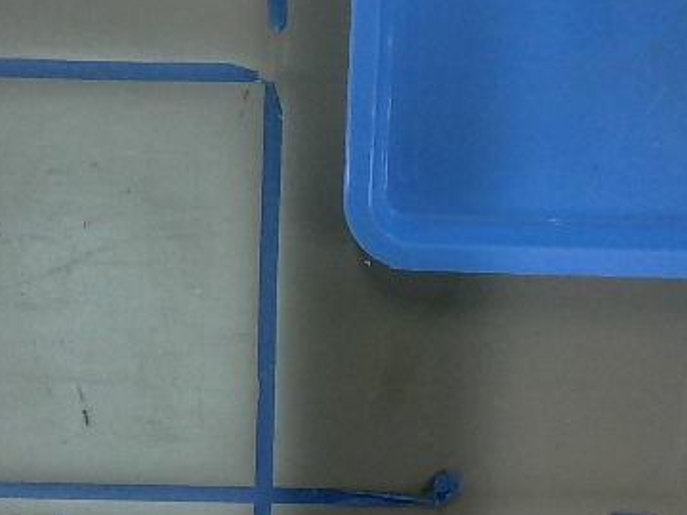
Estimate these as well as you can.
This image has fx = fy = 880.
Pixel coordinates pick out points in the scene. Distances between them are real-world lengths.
Can you measure point (394,12) to point (611,441)? Round it.
27 cm
Between point (665,123) and point (371,201), what's the distance? Round it.
17 cm
Could you estimate how far point (611,441) is from the camera? Round it.
53 cm
Could you estimate how far point (355,428) is from the camera? Round it.
51 cm
Measure the straight-line distance from point (88,115) to point (407,300). Round it.
20 cm
If I'm looking through this camera, how far away is point (394,12)? Round it.
47 cm
